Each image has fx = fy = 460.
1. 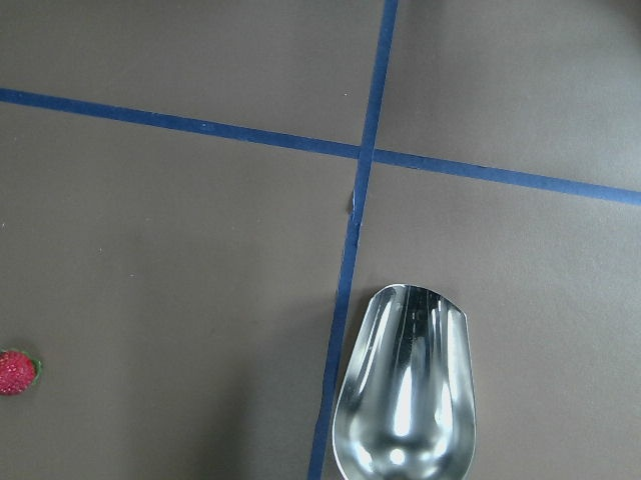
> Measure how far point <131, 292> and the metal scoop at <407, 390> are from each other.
Approx. 21.3 cm
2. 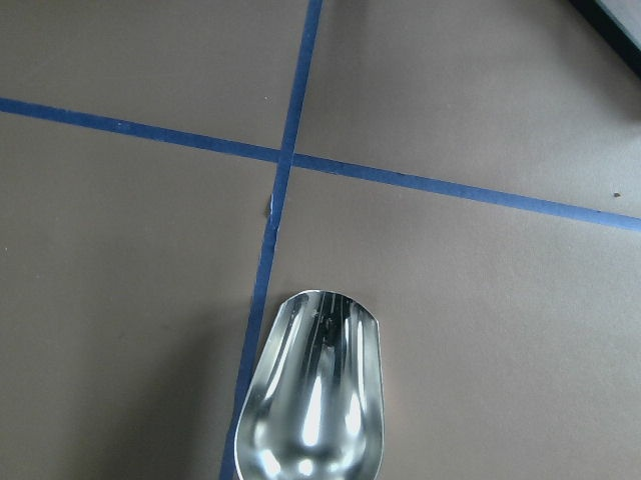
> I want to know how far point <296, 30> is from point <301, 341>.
Approx. 23.2 cm
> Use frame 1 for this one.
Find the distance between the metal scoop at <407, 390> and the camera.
Approx. 32.7 cm
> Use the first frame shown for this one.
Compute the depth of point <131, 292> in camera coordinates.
Approx. 34.5 cm
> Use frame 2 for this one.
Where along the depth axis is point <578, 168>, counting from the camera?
Approx. 36.5 cm
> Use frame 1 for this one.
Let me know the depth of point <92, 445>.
Approx. 34.4 cm
